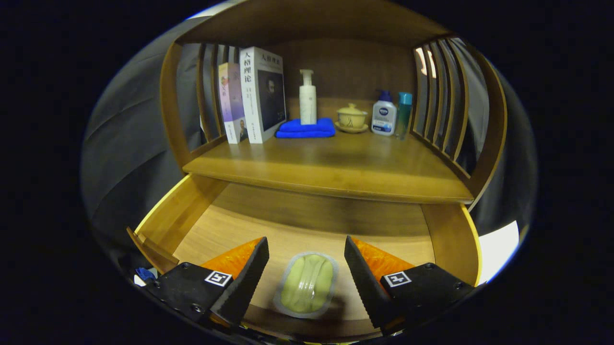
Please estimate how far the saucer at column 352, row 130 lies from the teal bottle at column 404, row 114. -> 146 mm.
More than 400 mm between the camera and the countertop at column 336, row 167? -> Nope.
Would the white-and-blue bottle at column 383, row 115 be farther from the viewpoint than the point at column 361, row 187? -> Yep.
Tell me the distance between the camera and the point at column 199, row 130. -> 639 mm.
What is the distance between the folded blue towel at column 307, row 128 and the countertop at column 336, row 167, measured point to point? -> 170 mm.
